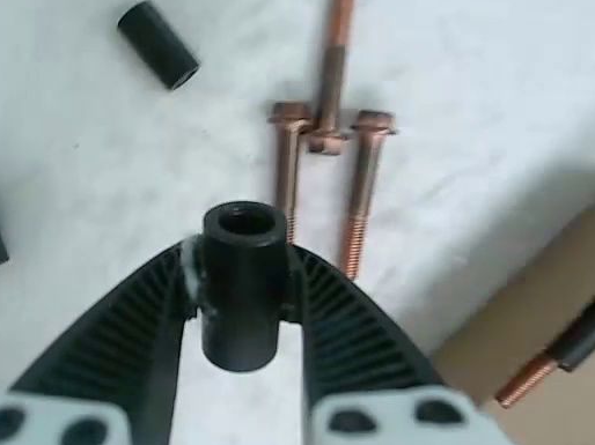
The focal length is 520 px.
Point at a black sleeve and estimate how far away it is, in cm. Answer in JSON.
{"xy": [245, 301], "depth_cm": 11.4}
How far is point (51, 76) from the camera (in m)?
0.21
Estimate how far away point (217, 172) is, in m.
0.22
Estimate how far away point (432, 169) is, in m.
0.22
